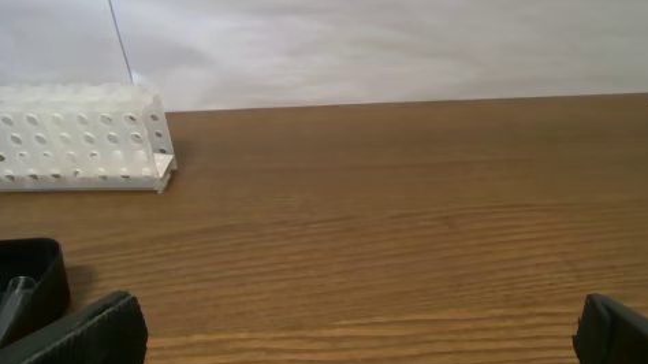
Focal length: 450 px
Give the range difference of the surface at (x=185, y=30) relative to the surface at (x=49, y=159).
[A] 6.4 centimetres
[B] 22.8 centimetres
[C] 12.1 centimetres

[C] 12.1 centimetres

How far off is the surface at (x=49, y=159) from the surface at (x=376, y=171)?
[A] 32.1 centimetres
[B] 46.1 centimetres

[A] 32.1 centimetres

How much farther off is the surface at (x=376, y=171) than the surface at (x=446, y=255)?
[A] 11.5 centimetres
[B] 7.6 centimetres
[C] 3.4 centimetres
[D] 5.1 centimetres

[A] 11.5 centimetres

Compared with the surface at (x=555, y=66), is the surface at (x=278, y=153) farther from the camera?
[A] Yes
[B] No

[B] No

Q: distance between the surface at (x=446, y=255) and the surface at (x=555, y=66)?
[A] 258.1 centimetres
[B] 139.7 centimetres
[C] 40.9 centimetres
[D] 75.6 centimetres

[C] 40.9 centimetres

